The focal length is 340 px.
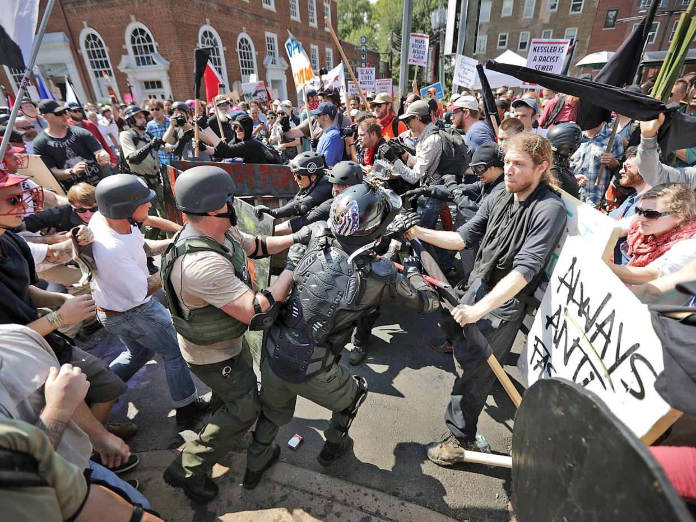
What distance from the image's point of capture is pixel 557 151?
11.5 feet

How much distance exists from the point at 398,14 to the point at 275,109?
4039 centimetres

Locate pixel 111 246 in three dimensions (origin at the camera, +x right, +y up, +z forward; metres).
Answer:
(-1.71, 0.11, 2.49)

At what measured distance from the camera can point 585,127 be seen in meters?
3.65

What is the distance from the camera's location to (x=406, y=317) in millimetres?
4398

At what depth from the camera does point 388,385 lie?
333cm

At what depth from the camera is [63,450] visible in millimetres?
1432

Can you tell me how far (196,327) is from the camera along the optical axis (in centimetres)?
206

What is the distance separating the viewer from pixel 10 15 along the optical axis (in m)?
2.08

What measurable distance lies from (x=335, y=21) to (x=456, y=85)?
31125 millimetres

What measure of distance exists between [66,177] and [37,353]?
4.92 meters

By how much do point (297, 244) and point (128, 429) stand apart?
82.5 inches

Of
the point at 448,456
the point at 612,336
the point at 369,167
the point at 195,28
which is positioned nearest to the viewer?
the point at 612,336

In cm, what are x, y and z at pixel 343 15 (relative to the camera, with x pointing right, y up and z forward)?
(-63, 3662, 5134)

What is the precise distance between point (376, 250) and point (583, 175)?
4.21 metres

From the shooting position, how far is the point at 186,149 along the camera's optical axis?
725cm

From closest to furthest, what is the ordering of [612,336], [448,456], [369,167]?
[612,336]
[448,456]
[369,167]

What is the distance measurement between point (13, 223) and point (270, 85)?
3008 cm

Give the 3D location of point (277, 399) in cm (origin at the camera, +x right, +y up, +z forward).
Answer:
(-46, -90, 225)

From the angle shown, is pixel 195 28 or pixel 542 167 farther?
pixel 195 28

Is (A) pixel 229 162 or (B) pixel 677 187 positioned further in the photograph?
(A) pixel 229 162

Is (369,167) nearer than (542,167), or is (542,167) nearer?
(542,167)

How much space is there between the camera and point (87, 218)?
317cm
